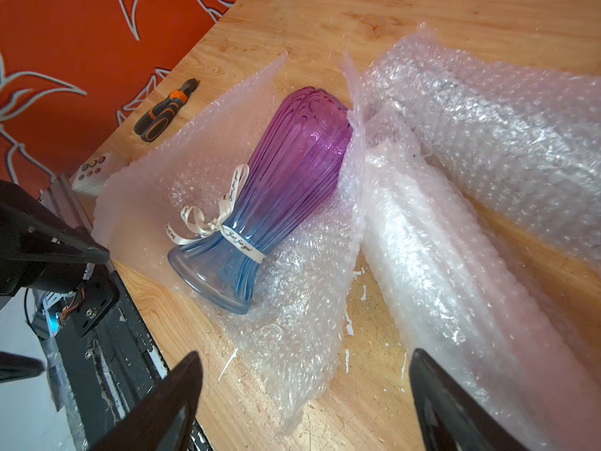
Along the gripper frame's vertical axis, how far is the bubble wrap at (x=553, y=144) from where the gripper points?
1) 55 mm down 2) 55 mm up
2)
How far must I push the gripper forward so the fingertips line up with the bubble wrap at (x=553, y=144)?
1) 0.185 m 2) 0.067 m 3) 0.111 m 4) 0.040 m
3)
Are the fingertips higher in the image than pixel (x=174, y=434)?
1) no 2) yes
2)
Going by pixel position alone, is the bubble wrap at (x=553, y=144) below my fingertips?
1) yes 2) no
2)
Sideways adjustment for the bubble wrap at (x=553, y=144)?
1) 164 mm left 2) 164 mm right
2)
